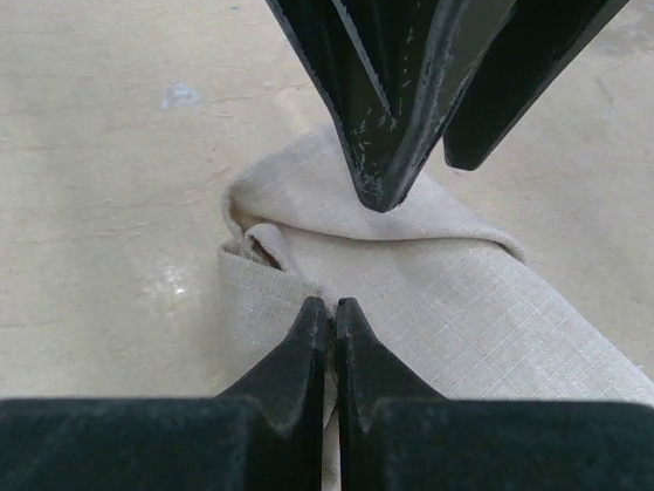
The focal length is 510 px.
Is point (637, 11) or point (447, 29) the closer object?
point (447, 29)

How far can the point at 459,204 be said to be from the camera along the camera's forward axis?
0.20m

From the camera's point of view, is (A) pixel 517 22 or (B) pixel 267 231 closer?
(A) pixel 517 22

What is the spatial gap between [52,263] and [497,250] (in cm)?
16.4

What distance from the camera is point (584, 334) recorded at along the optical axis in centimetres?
17.6

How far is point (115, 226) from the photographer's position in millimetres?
195

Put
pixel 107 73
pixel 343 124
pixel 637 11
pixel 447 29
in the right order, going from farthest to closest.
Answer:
pixel 637 11 > pixel 107 73 > pixel 343 124 > pixel 447 29

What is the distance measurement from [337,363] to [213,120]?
0.16 meters

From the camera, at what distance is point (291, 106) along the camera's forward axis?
0.771 feet

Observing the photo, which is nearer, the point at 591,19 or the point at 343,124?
the point at 591,19

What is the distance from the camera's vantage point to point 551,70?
0.403 ft

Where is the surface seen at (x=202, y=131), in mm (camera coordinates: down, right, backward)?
(-49, -54, -222)

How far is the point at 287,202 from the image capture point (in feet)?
0.65

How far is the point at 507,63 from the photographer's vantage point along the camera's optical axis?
130 mm

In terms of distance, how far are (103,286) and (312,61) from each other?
11.3cm

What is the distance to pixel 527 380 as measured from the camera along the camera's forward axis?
0.565 ft

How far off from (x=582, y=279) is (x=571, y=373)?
0.05 m

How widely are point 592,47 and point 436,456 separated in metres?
0.32

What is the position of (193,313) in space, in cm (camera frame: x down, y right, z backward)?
(2.4, -4.8, -18.2)

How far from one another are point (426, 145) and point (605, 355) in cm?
11.1

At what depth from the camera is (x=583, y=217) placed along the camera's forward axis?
0.740 ft

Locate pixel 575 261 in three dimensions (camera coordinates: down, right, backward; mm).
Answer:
(7, 105, -213)

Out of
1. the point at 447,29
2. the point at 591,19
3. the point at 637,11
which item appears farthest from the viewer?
the point at 637,11
